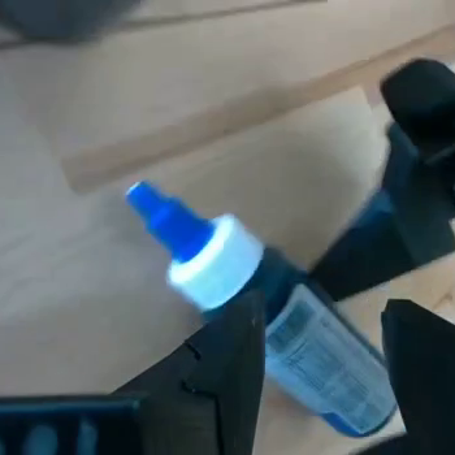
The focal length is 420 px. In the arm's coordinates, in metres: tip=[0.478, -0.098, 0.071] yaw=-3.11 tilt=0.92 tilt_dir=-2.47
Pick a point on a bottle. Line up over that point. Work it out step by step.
Bottle: at (325, 363)
Going straight down, the gripper lands at: (211, 309)
Gap right in the picture ≈ 0.022 m
Gap up in the picture ≈ -0.017 m
Picture right, in the arm's axes = (cos(yaw), sin(yaw)) = (cos(-3.11), sin(-3.11)) = (-1.000, -0.032)
Picture up, in the arm's axes = (-sin(yaw), cos(yaw)) = (0.032, -1.000)
Move = gap right × picture right + gap up × picture up = 0.022 × (-1.000, -0.032) + (-0.017) × (0.032, -1.000) = (-0.023, 0.016) m
Goal = tip + move = (0.478, -0.098) + (-0.023, 0.016) = (0.455, -0.082) m
Length of the move = √((-0.023)² + 0.016²) = 0.028 m
Lined up before the move (within 0.02 m)? 0.028 ≥ 0.02, so no
